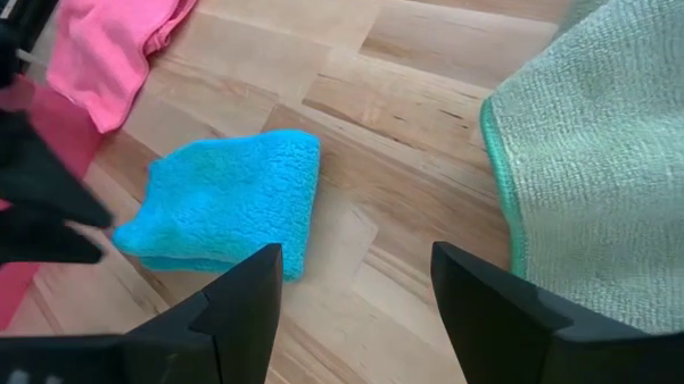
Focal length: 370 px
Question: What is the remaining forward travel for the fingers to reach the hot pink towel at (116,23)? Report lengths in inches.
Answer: 11.9

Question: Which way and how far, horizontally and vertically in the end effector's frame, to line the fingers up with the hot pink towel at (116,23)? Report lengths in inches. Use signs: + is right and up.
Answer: -8.6, 3.5

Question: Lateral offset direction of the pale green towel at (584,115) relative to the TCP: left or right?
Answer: right

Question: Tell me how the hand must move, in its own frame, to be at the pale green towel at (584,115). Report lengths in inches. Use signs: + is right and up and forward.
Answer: 3.5, 1.4, 1.9

